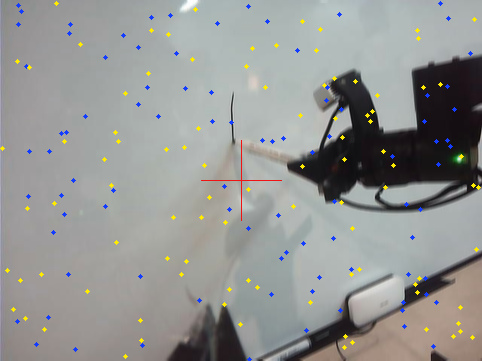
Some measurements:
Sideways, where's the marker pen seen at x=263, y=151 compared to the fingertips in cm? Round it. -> 3 centimeters to the right
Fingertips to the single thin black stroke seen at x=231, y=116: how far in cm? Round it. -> 42 centimeters
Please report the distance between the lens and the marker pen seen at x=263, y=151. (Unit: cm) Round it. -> 50 centimeters
